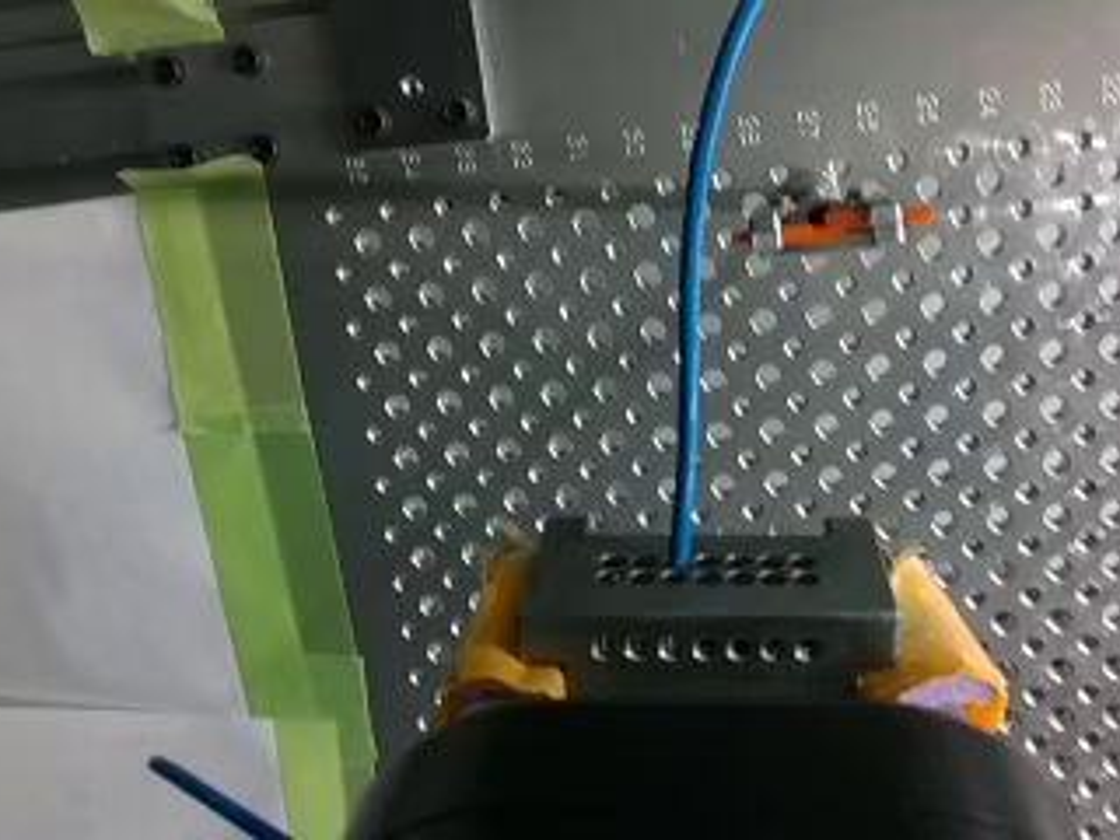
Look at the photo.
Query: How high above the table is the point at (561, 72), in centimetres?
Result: About 0.0 cm.
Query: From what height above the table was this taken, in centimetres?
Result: About 37.8 cm.
